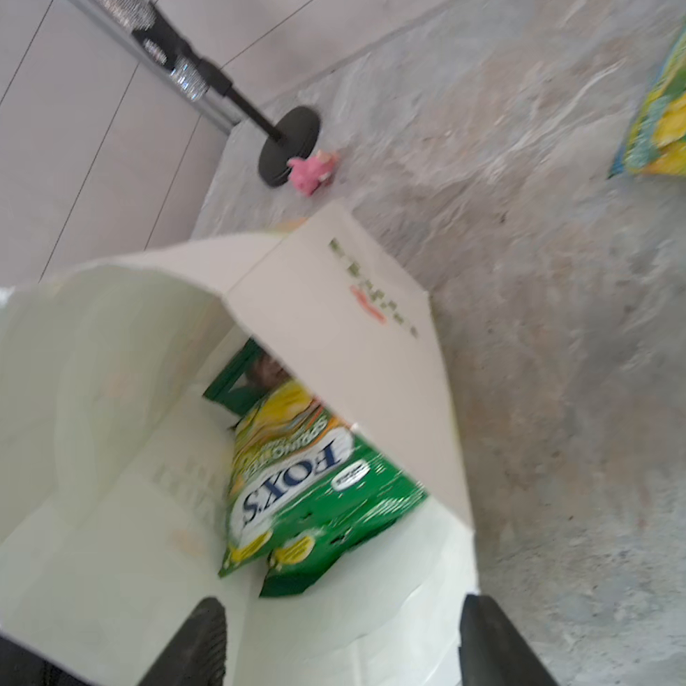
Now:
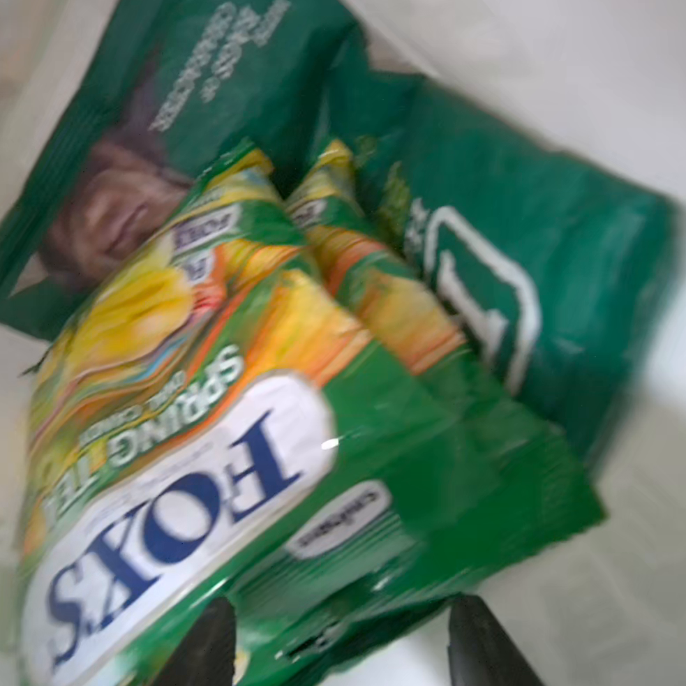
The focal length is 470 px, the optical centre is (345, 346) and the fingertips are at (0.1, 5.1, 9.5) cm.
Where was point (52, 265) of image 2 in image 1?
[251, 378]
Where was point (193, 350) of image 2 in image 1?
[308, 418]
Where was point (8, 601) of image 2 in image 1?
[220, 512]
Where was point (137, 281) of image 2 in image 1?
[288, 389]
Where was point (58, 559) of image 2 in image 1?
[249, 489]
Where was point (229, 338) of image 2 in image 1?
[323, 413]
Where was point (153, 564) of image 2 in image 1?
[285, 487]
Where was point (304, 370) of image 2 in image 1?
[347, 426]
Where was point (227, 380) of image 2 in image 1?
[320, 429]
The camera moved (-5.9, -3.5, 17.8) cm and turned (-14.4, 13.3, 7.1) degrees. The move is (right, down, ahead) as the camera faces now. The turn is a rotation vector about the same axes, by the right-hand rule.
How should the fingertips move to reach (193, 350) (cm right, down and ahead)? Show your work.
Same point in image 1: (308, 418)
Lens distortion: small, but non-square pixels can throw off triangulation
Estimated depth ≈ 14.6 cm
Right of the camera = (x - centre x) × depth / focal length = (193 - 345) × 14.6 / 470 = -4.7 cm
Down from the camera = (y - centre y) × depth / focal length = (350 - 346) × 14.6 / 470 = 0.1 cm
Offset = (right, down, depth) - fingertips = (-4.7, 0.1, 14.6) - (0.1, 5.1, 9.5) = (-4.8, -5.0, 5.1) cm
Between the fingers? no
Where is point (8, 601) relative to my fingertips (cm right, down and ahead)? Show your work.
Same point in image 1: (220, 512)
Lens distortion: small
With the camera's turn undone = (220, 512) rotated by (14.4, -13.3, -7.1) degrees = (121, 417)
Parallax in y = 417 - 601 = -184 px
Pixels from centre = 417 - 346 = 71 px
Depth = (focal length × move down - pixels from centre × move ahead) / parallax = (470 × (-3.5) - 71 × 17.8) / (-184) = (-1645 - 1263.8) / (-184) = -2908.8 / (-184) = 15.8 cm
Right of the camera ≈ -11.4 cm
Down from the camera ≈ 8.0 cm
Offset = (right, down, depth) - fingertips = (-11.4, 8.0, 15.8) - (0.1, 5.1, 9.5) = (-11.5, 2.9, 6.3) cm
Between the fingers? no
